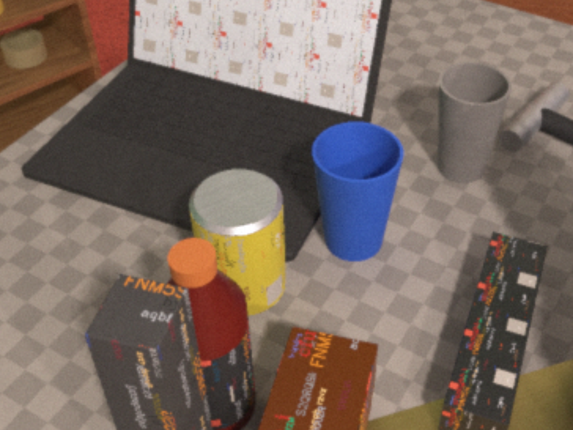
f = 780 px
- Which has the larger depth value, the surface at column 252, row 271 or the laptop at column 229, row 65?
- the laptop at column 229, row 65
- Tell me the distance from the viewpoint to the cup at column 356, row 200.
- 64.5cm
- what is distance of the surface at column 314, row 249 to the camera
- 72.6cm
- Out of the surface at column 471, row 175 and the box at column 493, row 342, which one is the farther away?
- the surface at column 471, row 175
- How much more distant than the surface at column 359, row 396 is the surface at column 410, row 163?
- 26.9cm
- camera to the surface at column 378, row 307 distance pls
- 67.7cm
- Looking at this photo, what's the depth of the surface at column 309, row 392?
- 54.0cm
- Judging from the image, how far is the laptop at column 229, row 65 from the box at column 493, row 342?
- 43.8cm
